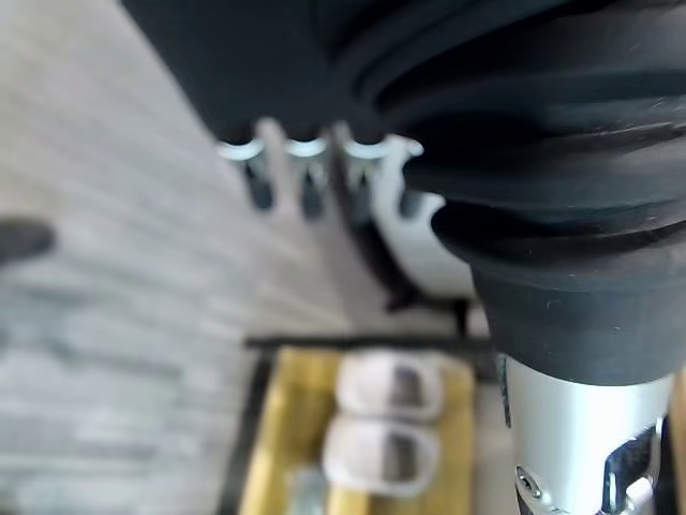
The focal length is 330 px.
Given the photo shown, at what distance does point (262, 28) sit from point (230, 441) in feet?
2.353

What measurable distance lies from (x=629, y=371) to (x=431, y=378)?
0.463 meters

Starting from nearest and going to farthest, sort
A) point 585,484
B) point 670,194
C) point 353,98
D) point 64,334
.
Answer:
1. point 670,194
2. point 353,98
3. point 585,484
4. point 64,334

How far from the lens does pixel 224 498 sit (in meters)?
0.637

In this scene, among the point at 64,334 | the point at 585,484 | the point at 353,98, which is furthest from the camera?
the point at 64,334

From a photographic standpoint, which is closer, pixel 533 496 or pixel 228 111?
pixel 228 111

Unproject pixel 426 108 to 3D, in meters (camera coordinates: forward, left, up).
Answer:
(0.067, -0.015, 0.033)

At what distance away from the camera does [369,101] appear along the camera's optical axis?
0.251 ft

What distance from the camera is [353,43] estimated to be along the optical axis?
0.062m

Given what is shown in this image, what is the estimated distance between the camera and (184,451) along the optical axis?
58.8 cm

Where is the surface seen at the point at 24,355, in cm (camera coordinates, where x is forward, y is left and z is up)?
(46.3, 45.2, -10.9)

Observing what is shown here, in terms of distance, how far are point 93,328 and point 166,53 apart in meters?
0.579

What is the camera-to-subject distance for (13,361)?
17.89 inches

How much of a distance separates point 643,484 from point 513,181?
138mm

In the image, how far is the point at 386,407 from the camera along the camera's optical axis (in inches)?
19.54

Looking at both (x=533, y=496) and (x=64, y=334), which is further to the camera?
(x=64, y=334)

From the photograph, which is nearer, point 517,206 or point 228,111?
point 517,206

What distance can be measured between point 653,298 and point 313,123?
0.310ft

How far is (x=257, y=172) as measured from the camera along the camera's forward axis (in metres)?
0.141

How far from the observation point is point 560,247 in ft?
0.223

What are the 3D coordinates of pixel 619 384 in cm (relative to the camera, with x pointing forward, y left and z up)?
(8.8, -7.0, -2.8)

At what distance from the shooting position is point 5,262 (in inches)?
18.13

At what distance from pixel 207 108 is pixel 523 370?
0.121 meters
